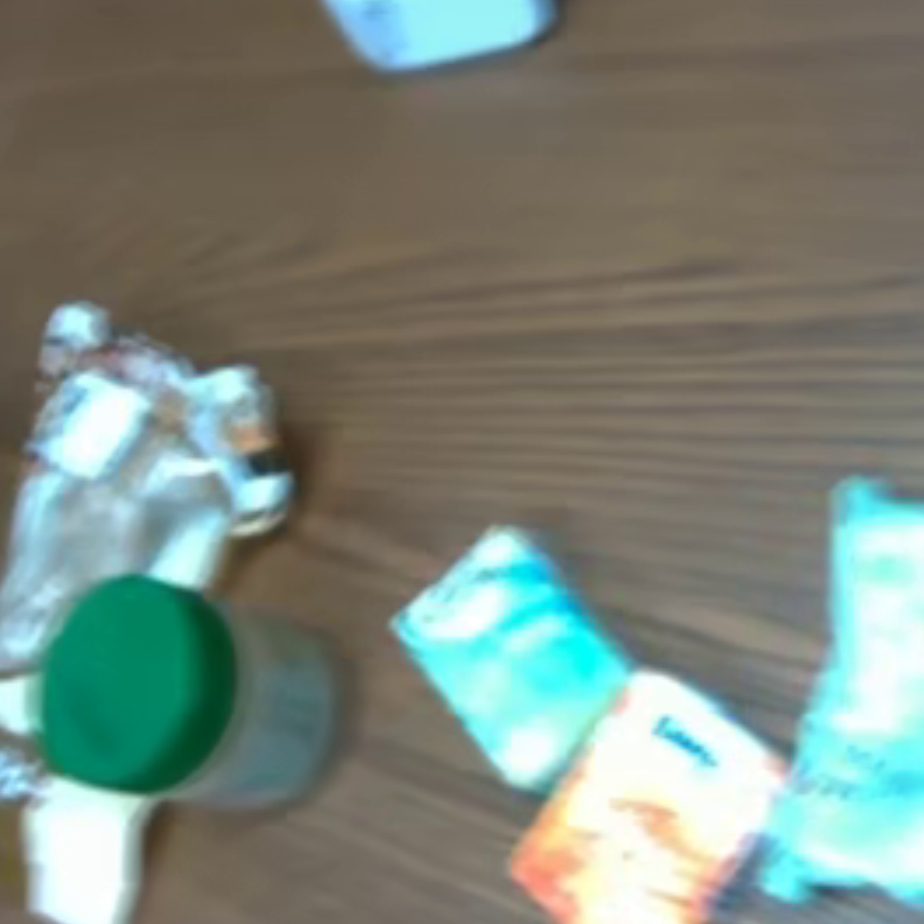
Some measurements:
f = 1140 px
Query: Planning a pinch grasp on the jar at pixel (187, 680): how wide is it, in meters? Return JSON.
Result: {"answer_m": 0.060}
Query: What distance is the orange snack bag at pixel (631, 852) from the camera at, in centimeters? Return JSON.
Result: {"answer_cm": 31.4}
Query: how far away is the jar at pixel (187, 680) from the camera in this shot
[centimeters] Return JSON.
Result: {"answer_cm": 33.5}
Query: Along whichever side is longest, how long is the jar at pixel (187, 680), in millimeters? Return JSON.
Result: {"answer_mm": 96}
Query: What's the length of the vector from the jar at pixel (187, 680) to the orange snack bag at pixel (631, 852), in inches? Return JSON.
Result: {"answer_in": 5.4}
